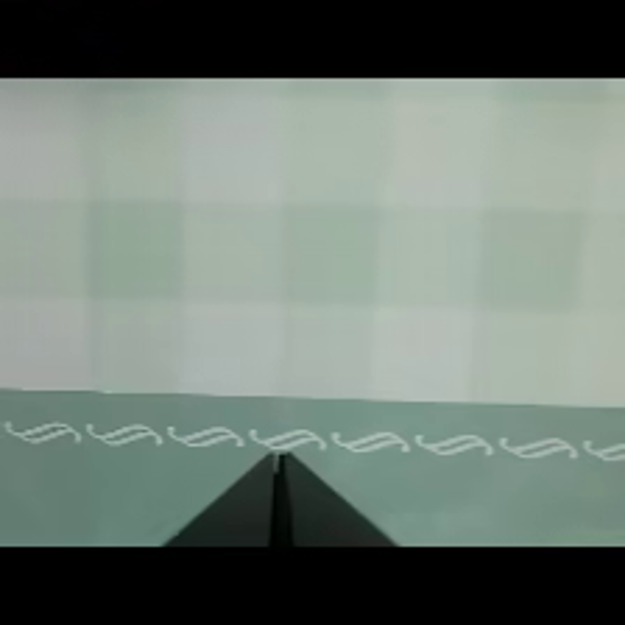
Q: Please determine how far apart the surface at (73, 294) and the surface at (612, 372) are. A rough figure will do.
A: About 22 cm.
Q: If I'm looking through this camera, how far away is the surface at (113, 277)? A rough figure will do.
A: It's about 26 cm away.
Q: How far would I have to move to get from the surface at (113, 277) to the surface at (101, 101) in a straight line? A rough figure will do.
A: The distance is about 7 cm.
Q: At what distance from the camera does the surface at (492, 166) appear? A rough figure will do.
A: 25 cm, roughly.
